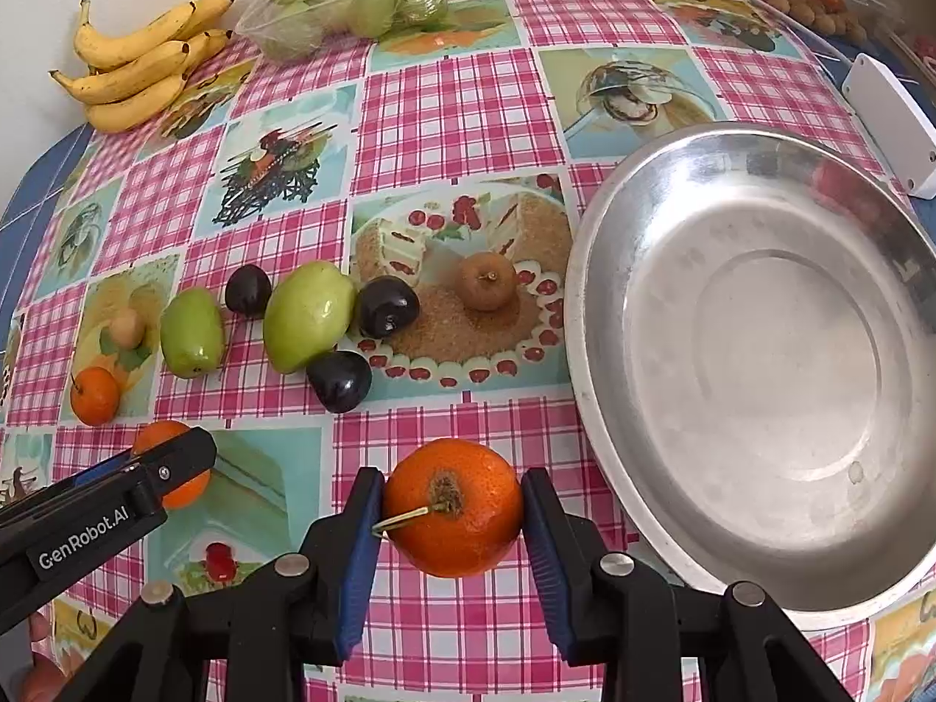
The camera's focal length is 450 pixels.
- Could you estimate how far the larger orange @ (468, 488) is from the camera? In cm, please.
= 10.3
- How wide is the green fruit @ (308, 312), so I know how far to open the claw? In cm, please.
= 4.8
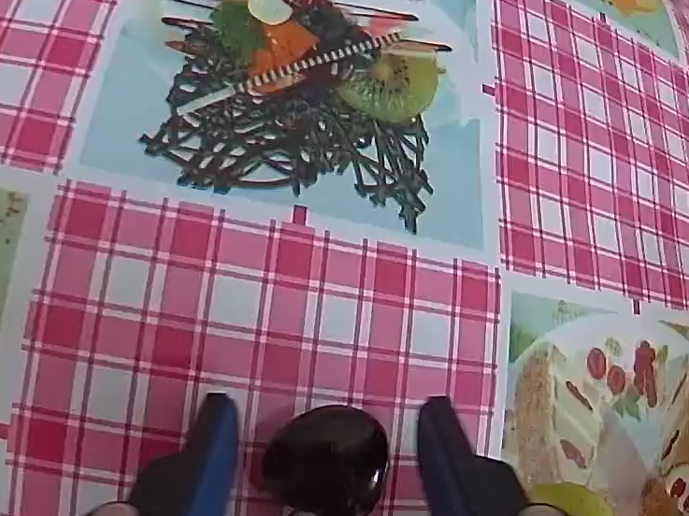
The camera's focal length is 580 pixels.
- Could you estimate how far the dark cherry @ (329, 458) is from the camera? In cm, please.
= 11.2
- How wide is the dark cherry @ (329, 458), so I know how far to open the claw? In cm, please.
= 2.5
